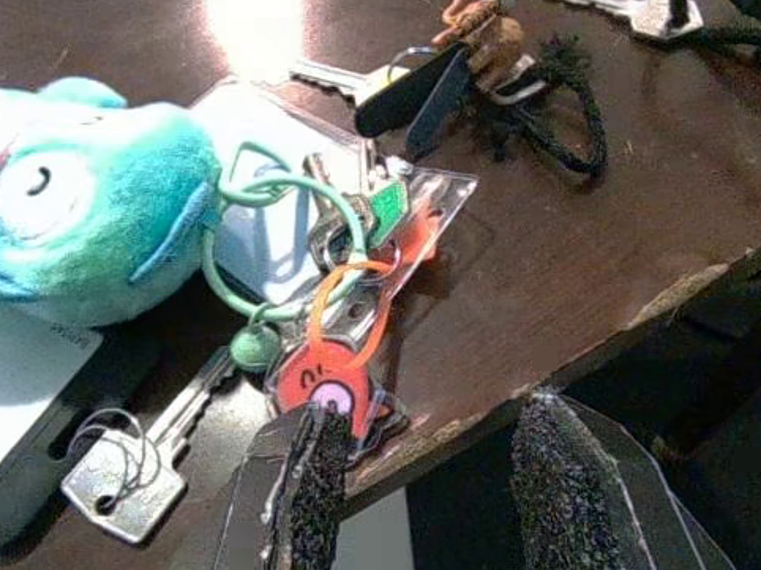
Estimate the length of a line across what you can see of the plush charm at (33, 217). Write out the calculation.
Actual size: about 5.6 cm
Edges: (33, 313), (35, 93)
Size in the image = sqrt((35 - 33)^2 + (313 - 93)^2) = 220 px
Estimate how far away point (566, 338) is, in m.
0.162
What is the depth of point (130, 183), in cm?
14.6
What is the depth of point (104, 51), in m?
0.235
